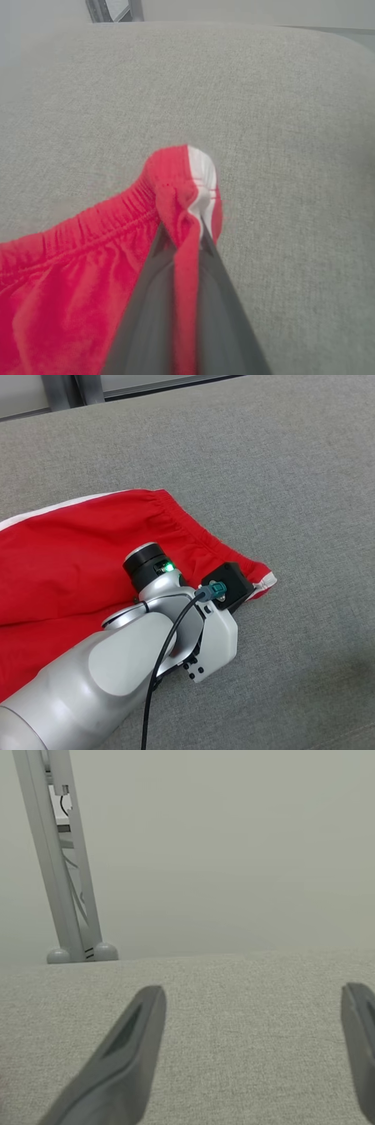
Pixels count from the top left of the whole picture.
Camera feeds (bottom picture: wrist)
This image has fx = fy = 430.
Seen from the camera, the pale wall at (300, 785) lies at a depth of 0.68 meters.
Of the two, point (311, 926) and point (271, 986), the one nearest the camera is point (271, 986).
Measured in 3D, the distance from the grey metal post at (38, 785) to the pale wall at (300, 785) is 0.40 meters.
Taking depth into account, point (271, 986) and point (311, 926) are 0.42 meters apart.
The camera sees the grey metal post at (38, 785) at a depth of 0.68 meters.
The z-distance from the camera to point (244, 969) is 0.42 meters.
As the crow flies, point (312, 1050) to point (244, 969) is 0.14 meters.
